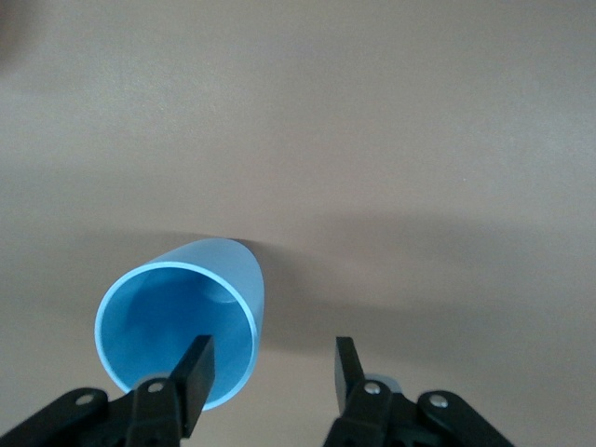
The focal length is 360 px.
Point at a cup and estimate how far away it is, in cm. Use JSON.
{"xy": [201, 289], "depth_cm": 27.4}
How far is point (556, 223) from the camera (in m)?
0.26
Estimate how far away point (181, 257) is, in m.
0.17
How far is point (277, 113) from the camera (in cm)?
25.1
